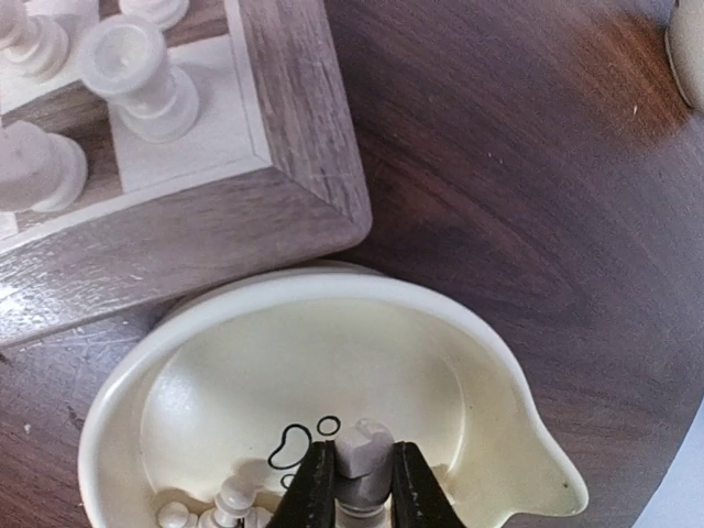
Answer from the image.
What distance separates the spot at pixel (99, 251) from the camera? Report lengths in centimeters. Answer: around 7.0 cm
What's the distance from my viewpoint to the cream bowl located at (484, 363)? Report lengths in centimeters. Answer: around 9.4 cm
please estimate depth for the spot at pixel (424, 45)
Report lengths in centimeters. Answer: around 10.9 cm
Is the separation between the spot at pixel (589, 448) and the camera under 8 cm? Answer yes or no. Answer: no
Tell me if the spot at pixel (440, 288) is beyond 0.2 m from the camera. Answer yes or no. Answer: no
